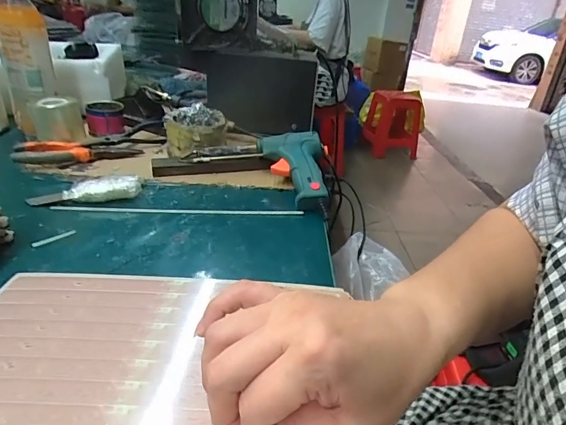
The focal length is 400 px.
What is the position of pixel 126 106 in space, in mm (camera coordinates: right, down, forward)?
(-265, -180, 710)

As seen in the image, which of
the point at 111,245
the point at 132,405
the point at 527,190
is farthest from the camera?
the point at 111,245

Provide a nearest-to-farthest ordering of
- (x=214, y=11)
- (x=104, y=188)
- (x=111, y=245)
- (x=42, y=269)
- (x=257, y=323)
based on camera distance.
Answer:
1. (x=257, y=323)
2. (x=42, y=269)
3. (x=111, y=245)
4. (x=104, y=188)
5. (x=214, y=11)

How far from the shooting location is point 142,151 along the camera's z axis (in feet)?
2.068

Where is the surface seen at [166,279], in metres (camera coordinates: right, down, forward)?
(-0.100, 0.058, 0.359)

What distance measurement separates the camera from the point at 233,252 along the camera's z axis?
16.39 inches

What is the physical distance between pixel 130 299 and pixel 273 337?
181 mm

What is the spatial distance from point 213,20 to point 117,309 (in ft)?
1.637

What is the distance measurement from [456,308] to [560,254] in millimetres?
66

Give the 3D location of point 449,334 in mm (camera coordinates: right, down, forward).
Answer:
(97, 71, 226)

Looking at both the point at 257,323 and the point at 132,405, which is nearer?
the point at 257,323

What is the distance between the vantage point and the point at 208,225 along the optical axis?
460 millimetres

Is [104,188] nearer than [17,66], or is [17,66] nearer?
[104,188]

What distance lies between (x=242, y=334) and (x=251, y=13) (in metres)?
0.600

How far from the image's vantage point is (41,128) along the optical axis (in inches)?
24.02

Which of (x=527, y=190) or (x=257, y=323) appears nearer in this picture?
(x=257, y=323)

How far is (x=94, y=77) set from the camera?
2.389ft

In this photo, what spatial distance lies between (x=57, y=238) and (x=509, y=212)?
0.437 metres

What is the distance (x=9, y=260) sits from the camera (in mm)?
391

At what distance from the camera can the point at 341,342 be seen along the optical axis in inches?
7.34

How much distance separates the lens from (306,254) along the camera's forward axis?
0.419m

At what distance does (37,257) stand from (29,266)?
0.014 metres

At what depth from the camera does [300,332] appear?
0.193 meters
